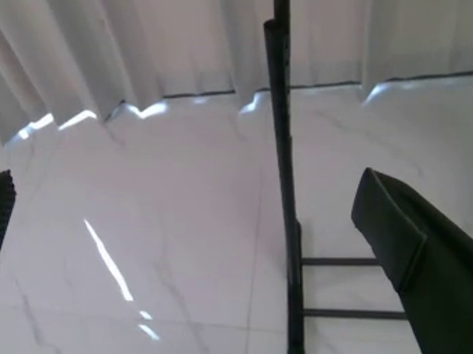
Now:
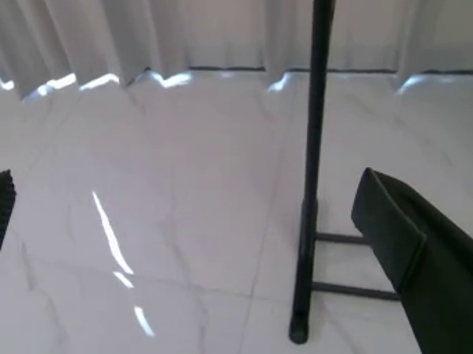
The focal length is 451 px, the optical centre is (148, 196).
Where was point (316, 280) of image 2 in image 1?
[307, 306]
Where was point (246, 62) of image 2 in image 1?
[218, 86]
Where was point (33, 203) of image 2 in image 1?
[29, 252]
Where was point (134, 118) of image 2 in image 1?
[116, 153]
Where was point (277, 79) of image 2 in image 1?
[248, 100]
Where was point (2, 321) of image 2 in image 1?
out of view
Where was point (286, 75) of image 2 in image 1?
[257, 95]
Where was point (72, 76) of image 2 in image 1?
[49, 116]
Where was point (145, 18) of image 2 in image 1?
[114, 55]
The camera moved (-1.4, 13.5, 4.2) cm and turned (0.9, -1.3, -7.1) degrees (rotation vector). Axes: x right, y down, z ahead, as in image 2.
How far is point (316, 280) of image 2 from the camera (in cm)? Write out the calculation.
Same point in image 1: (307, 306)
Lens distortion: small
Corrected for the turn = (307, 306) rotated by (-0.9, 1.3, 7.1) degrees = (304, 334)
Shift in y = 334 - 280 = 54 px
Pixels from centre = 334 - 196 = 138 px
Depth = (focal length × move down - pixels from centre × move ahead) / shift = (451 × 13.5 - 138 × 4.2) / 54 = (6088.5 - 579.6) / 54 = 5508.9 / 54 = 102.0 cm
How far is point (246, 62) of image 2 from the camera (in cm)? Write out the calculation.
Same point in image 1: (218, 86)
Lens distortion: small
Corrected for the turn = (218, 86) rotated by (-0.9, 1.3, 7.1) degrees = (241, 103)
Shift in y = 103 - 62 = 41 px
Pixels from centre = 103 - 196 = -93 px
Depth = (focal length × move down - pixels from centre × move ahead) / shift = (451 × 13.5 - (-93) × 4.2) / 41 = (6088.5 - (-390.6)) / 41 = 6479.1 / 41 = 158.0 cm
